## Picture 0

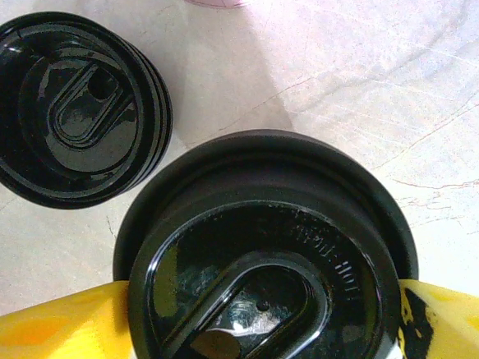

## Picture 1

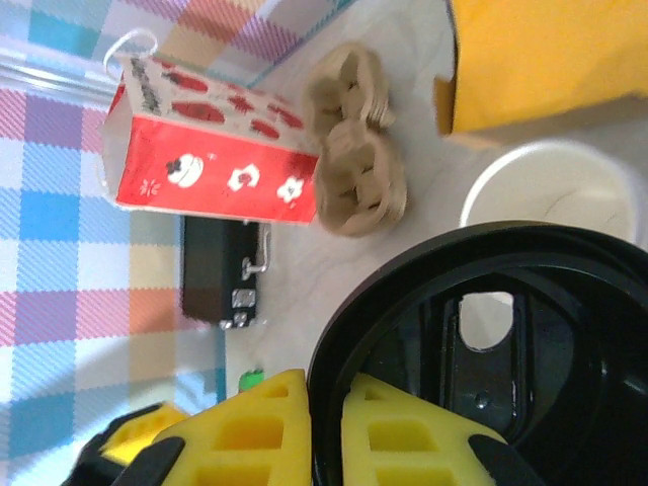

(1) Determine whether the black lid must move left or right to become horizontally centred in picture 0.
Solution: Right
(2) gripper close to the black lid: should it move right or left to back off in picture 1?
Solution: Left
